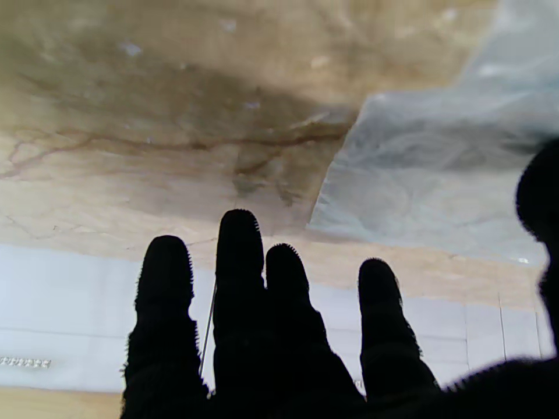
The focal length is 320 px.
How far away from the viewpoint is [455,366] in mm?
355

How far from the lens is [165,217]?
0.20 metres

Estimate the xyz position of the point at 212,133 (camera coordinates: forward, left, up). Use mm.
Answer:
(109, 22, 25)

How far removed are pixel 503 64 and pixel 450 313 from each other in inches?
14.99

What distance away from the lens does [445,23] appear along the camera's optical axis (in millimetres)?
60

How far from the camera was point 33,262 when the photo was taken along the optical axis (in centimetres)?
35.9

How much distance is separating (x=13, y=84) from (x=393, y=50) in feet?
0.36

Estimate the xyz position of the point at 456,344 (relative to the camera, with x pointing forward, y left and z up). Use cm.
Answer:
(36.2, -21.3, -16.2)

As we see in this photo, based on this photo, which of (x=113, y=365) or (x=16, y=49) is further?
(x=113, y=365)

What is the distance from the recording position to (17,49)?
0.09m

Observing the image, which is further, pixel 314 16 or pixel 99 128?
pixel 99 128

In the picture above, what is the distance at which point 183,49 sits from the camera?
0.08m

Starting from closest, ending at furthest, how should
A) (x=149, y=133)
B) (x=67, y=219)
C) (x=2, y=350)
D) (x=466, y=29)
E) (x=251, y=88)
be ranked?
1. (x=466, y=29)
2. (x=251, y=88)
3. (x=149, y=133)
4. (x=67, y=219)
5. (x=2, y=350)

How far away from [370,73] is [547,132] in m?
0.05

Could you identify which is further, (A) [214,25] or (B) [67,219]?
(B) [67,219]

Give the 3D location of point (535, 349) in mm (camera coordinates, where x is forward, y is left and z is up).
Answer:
(369, -324, -177)

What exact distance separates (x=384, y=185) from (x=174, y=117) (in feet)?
0.25

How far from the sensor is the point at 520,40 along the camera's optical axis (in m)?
0.06

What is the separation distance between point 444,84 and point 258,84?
0.05 m

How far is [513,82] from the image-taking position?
0.07m

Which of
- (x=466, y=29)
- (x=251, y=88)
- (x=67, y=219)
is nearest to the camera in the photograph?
(x=466, y=29)

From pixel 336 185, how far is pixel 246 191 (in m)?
0.04

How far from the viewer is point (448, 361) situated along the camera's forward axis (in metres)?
0.36
